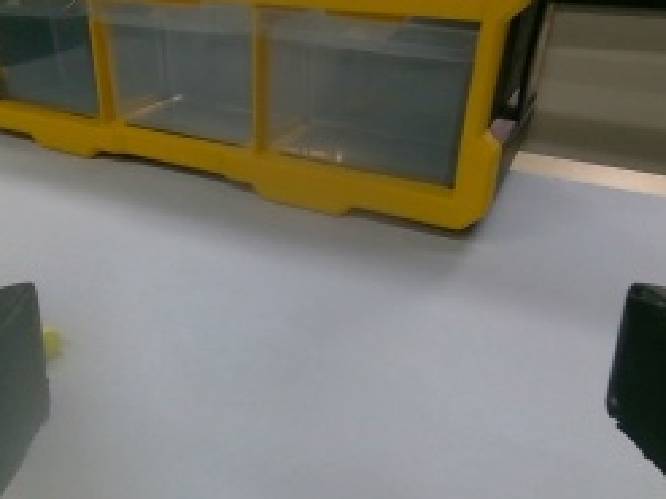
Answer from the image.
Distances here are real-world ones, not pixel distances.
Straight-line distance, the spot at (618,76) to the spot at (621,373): 147.6 centimeters.
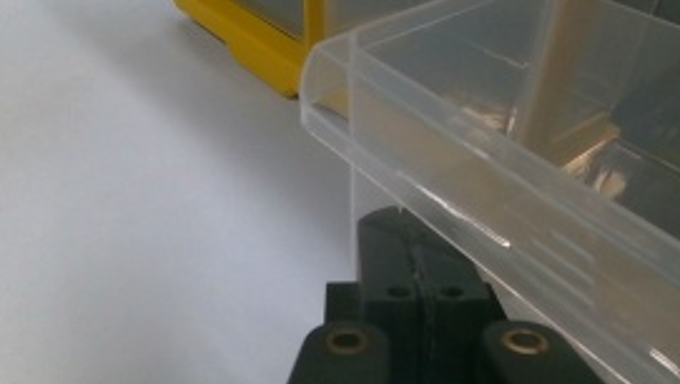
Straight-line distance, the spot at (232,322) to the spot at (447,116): 12.9 centimeters.
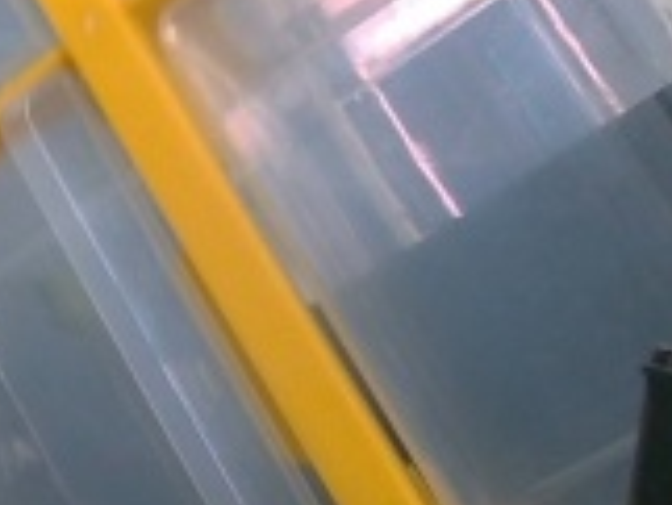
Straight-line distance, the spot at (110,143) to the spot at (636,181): 8.3 centimeters.
